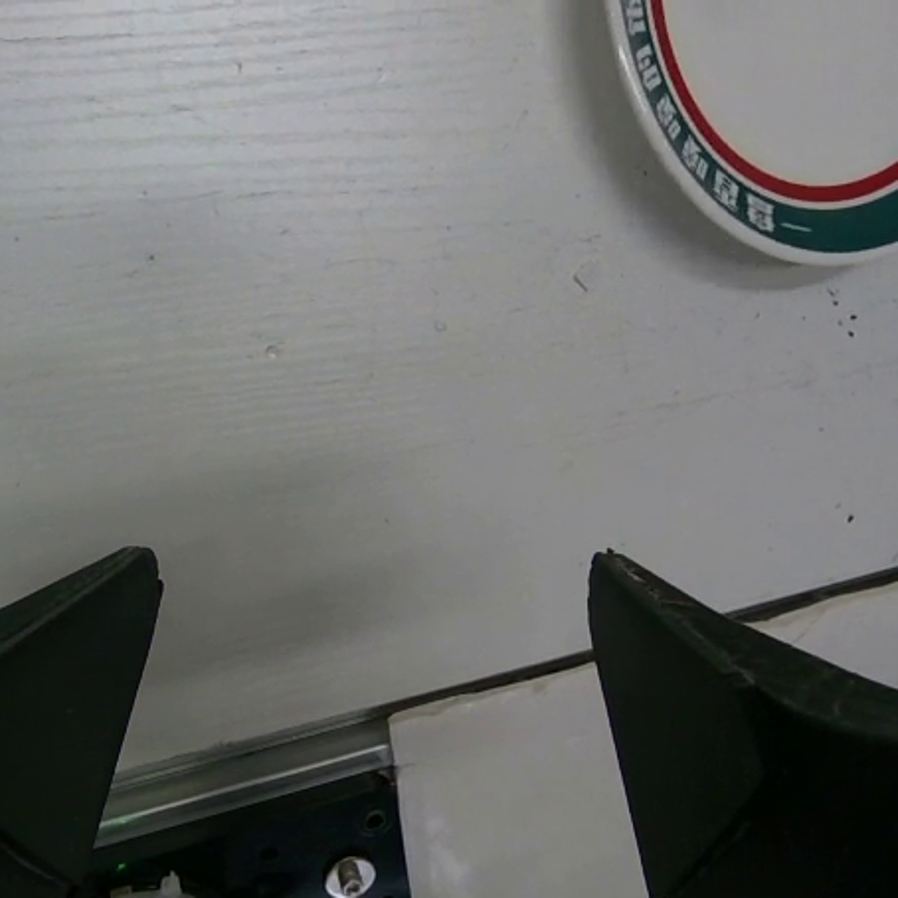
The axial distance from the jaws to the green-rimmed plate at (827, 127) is 180 millimetres.
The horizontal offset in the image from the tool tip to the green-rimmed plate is 152 millimetres to the right.
